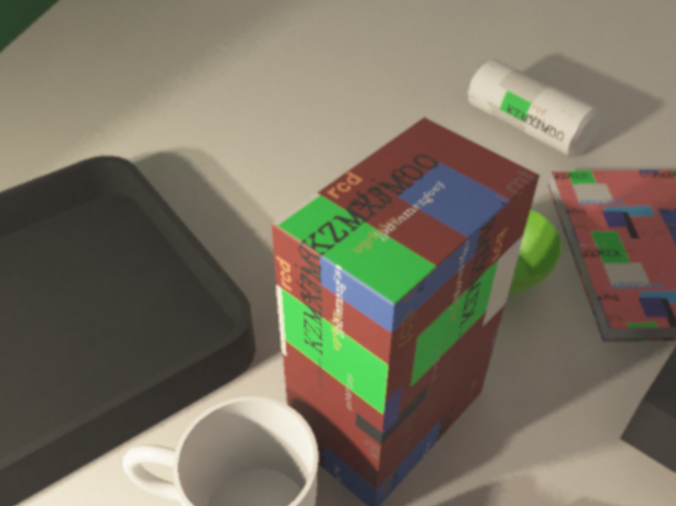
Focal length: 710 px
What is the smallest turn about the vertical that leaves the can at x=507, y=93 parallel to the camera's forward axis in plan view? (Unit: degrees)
44
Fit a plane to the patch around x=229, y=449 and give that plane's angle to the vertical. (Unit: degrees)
4
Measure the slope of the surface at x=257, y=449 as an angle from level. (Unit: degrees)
86
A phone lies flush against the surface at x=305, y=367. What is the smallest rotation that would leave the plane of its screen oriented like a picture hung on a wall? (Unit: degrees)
0
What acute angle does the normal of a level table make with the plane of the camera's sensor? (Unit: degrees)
46
